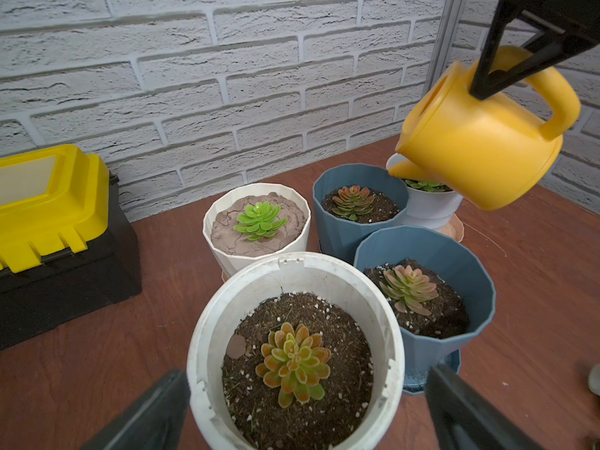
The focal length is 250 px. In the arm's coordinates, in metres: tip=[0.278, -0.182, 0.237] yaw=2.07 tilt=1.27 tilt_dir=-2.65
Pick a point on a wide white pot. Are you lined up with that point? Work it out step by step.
Wide white pot: pixel (431, 207)
Spot straight below the gripper: (307, 443)
Offset right in the image ≈ 0.184 m
Offset up in the image ≈ 0.260 m
Image right, in the arm's axes = (cos(yaw), sin(yaw)) = (cos(2.07), sin(2.07)) = (-0.479, 0.878)
Image up, in the arm's axes = (-sin(yaw), cos(yaw)) = (-0.878, -0.479)
Move = offset right × image right + offset up × image up = 0.184 × (-0.479, 0.878) + 0.260 × (-0.878, -0.479) = (-0.316, 0.037) m
New position = tip + move = (0.278, -0.182) + (-0.316, 0.037) = (-0.038, -0.145) m
Distance to move = √((-0.316)² + 0.037²) = 0.318 m
Lined up (within 0.02 m)? 0.318 ≥ 0.02, so no
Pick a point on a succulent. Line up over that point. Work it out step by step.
Succulent: pixel (293, 368)
Spot straight below the gripper: (307, 443)
Offset right in the image ≈ -0.012 m
Offset up in the image ≈ 0.043 m
Image right, in the arm's axes = (cos(yaw), sin(yaw)) = (cos(2.07), sin(2.07)) = (-0.479, 0.878)
Image up, in the arm's axes = (-sin(yaw), cos(yaw)) = (-0.878, -0.479)
Move = offset right × image right + offset up × image up = -0.012 × (-0.479, 0.878) + 0.043 × (-0.878, -0.479) = (-0.032, -0.031) m
New position = tip + move = (0.278, -0.182) + (-0.032, -0.031) = (0.246, -0.213) m
Distance to move = √((-0.032)² + (-0.031)²) = 0.045 m
Lined up already (within 0.02 m)? 0.045 ≥ 0.02, so no
